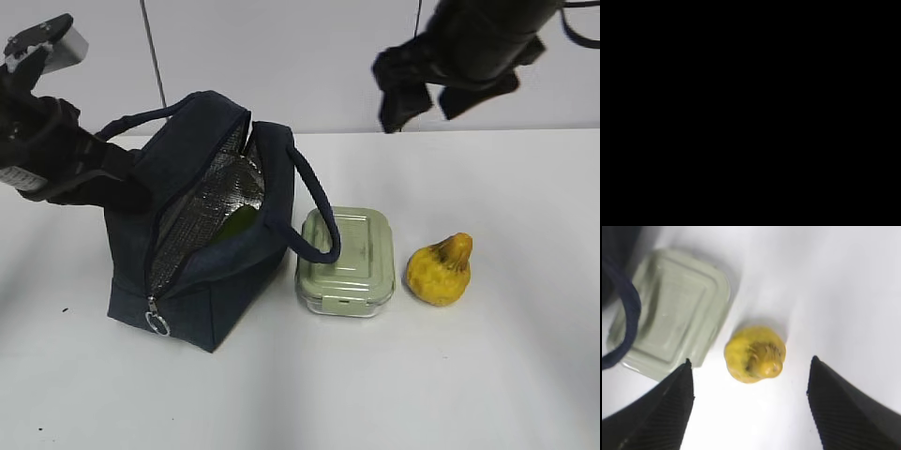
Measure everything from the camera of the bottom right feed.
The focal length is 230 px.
(1) distance from camera to the pear at <755, 354> in centimetres?
Solution: 25.9 centimeters
(2) Need depth of the surface at <624, 432> from the camera. Report lengths in centimetres.
Solution: 6.3 centimeters
(3) Which object, the surface at <743, 416> or the surface at <725, 279>, has more distance to the camera?
Solution: the surface at <743, 416>
(4) Camera distance of the surface at <765, 422> in centimetres?
Solution: 32.3 centimeters
